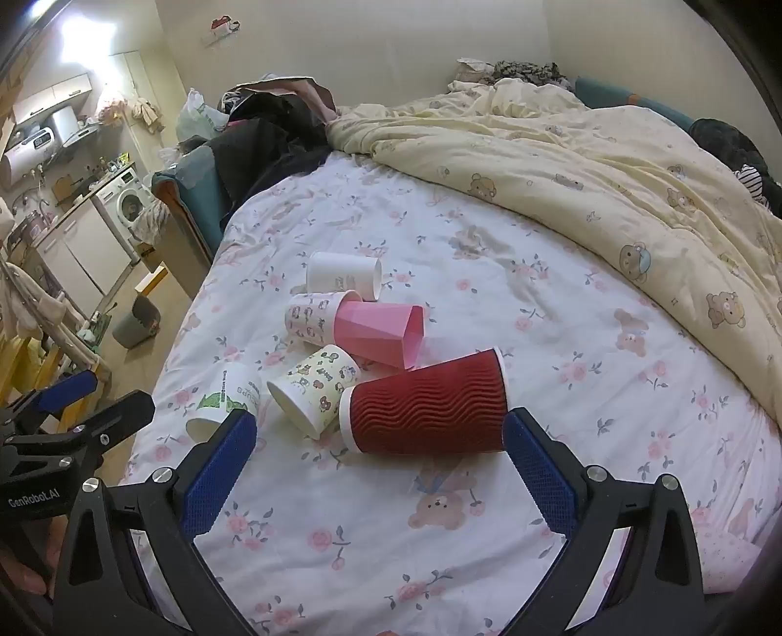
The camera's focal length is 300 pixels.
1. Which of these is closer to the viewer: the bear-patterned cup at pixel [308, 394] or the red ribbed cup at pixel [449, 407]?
The red ribbed cup is closest.
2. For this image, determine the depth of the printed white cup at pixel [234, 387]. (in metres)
0.262 m from the camera.
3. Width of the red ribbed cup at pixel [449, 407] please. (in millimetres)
67 mm or so.
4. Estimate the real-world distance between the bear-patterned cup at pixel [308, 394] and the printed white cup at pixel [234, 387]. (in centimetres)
Approximately 8.1 cm.
